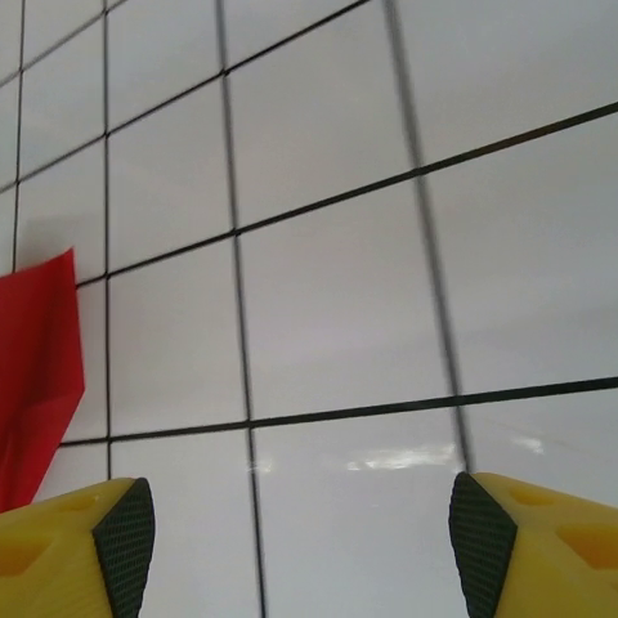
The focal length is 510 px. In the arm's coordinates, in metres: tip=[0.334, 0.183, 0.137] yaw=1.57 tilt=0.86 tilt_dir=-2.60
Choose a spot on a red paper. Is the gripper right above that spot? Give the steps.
Red paper: at (5, 438)
Going straight down, the gripper lands at: (464, 466)
Offset right in the image ≈ -0.263 m
Offset up in the image ≈ 0.015 m
Image right, in the arm's axes = (cos(yaw), sin(yaw)) = (cos(1.57), sin(1.57)) = (0.001, 1.000)
Image up, in the arm's axes = (-sin(yaw), cos(yaw)) = (-1.000, 0.001)
Move = offset right × image right + offset up × image up = -0.263 × (0.001, 1.000) + 0.015 × (-1.000, 0.001) = (-0.015, -0.263) m
New position = tip + move = (0.334, 0.183) + (-0.015, -0.263) = (0.319, -0.080) m
Distance to move = √((-0.015)² + (-0.263)²) = 0.263 m
Lined up (within 0.02 m)? 0.263 ≥ 0.02, so no
